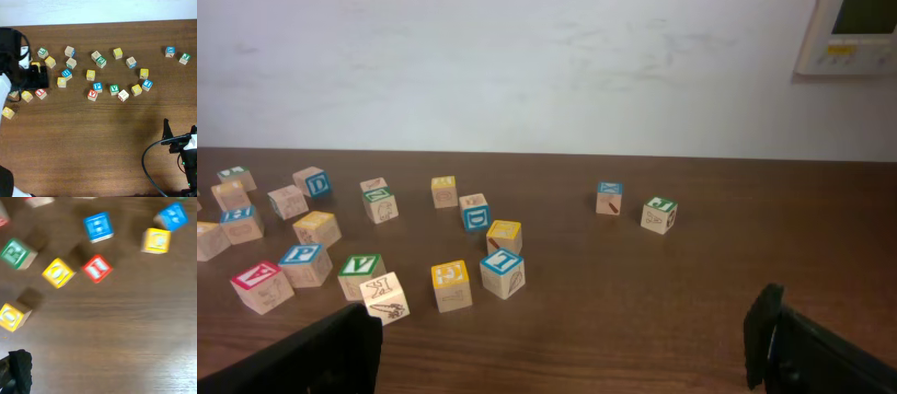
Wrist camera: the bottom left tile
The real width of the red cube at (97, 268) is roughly 3.2 cm.
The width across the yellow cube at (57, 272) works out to 3.2 cm.
